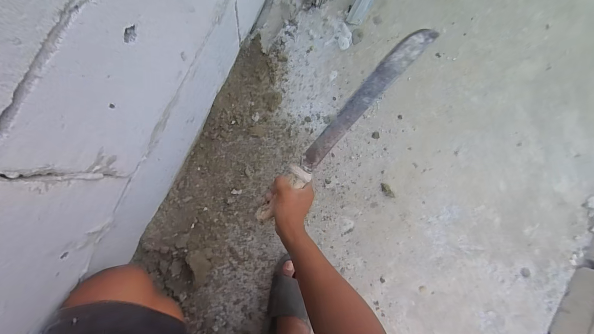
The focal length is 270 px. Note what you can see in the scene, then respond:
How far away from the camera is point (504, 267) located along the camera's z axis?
0.680 m

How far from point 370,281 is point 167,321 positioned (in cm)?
46.4

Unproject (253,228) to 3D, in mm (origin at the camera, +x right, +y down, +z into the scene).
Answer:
(-97, 138, 598)

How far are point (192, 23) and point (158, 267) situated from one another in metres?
0.459

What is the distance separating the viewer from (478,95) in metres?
0.707

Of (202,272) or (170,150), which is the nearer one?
(170,150)

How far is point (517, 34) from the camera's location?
726mm

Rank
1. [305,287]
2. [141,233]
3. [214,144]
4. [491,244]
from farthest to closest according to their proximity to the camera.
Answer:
[491,244]
[214,144]
[141,233]
[305,287]

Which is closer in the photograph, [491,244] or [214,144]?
[214,144]

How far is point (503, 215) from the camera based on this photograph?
0.682 m

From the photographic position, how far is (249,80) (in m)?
0.603

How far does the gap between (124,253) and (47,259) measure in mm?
235

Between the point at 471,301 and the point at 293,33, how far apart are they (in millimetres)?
787

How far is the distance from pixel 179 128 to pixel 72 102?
240mm

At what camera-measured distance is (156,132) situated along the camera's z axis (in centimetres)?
36.4

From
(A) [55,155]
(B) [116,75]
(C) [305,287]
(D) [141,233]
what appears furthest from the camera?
(D) [141,233]

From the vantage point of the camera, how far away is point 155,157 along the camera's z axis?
38.7cm

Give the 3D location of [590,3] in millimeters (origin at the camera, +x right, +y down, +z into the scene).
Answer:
(838, -467, 761)

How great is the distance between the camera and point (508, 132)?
69.0 cm

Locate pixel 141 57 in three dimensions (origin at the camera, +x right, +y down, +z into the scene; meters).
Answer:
(-0.148, -0.105, 0.255)

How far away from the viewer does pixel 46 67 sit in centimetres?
16.8

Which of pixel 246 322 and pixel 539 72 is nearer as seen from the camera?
pixel 246 322

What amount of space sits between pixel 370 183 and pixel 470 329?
449mm
